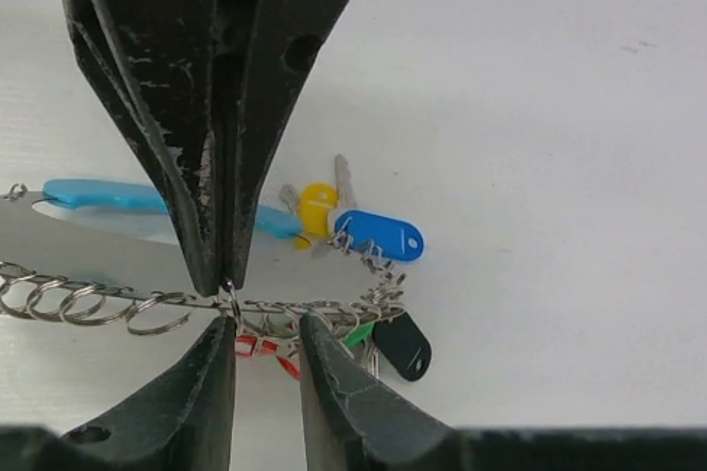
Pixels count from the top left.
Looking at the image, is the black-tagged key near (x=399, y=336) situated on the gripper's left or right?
Hmm, right.
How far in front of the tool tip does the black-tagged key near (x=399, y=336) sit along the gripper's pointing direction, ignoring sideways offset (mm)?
About 61 millimetres along the axis.
